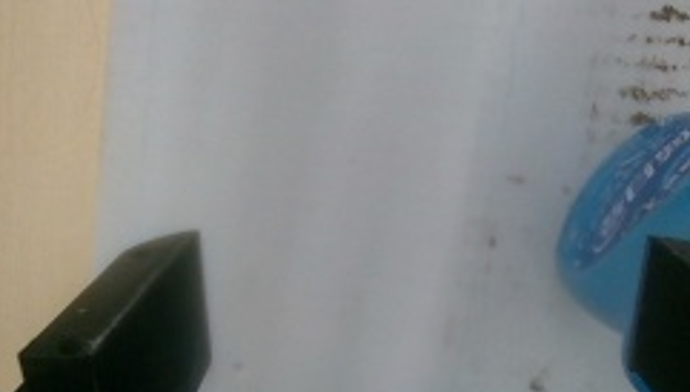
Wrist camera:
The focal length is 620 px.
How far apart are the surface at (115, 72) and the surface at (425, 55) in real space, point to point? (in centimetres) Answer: 15.9
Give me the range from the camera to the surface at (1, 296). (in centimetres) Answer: 38.0
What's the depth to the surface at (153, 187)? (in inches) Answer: 13.0
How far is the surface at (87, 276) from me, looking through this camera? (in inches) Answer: 13.5
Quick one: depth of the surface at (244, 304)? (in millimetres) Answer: 326
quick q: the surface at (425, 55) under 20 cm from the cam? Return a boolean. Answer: false
